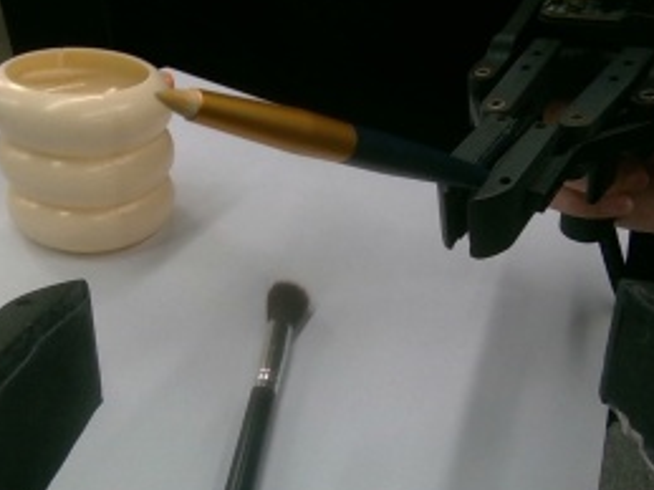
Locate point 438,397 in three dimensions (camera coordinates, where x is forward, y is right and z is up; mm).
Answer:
(281, 56, -78)

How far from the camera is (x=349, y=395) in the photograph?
27.2 cm

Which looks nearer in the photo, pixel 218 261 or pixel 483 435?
pixel 483 435

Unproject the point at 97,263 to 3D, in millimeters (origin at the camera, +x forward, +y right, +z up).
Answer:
(322, -139, -11)

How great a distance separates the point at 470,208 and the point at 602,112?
0.05 metres

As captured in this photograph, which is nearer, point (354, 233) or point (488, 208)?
point (488, 208)

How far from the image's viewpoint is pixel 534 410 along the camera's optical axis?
285 mm

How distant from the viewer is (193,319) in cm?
29.8

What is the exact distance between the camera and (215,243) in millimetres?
360

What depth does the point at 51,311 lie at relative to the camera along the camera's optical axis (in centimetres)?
7.6

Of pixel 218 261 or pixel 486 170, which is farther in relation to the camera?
pixel 218 261

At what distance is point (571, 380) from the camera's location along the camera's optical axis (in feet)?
1.01

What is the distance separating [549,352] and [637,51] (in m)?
0.19

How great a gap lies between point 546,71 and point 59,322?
0.18m

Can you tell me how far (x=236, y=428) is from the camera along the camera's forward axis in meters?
0.24

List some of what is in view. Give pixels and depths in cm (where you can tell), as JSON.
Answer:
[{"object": "black makeup brush", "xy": [253, 418], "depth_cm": 23.9}, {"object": "gold ferrule", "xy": [276, 122]}]

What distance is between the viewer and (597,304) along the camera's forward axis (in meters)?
0.37

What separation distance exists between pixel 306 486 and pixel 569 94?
18.7cm
